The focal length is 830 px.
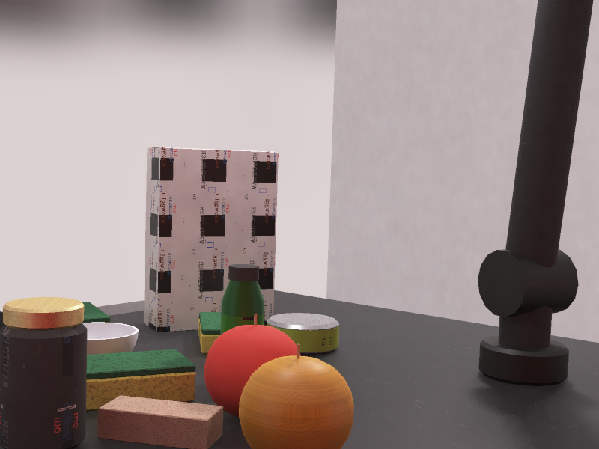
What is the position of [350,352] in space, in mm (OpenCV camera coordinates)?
(59, 149, 955)

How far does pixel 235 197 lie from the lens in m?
1.062

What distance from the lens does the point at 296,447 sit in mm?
560

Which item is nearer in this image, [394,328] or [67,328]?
[67,328]

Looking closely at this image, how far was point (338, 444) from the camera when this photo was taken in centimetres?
57.4

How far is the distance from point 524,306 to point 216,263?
40.4 centimetres

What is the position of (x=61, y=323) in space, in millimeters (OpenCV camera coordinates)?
(-170, 71, 589)

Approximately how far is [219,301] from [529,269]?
0.412 meters

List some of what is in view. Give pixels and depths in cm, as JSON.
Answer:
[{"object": "box", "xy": [160, 422], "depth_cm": 62.4}, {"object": "jar", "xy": [43, 373], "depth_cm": 58.3}, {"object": "can", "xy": [308, 331], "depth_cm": 92.6}]

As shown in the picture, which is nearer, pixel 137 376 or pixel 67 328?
pixel 67 328

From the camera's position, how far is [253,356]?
0.667 metres

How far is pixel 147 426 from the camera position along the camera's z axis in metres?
0.626

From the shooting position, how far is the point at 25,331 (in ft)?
1.916

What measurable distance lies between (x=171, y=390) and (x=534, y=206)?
400mm

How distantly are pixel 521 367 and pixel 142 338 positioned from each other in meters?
0.443

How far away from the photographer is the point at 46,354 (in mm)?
583

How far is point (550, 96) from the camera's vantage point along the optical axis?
31.98 inches

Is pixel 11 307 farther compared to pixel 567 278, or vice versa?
pixel 567 278
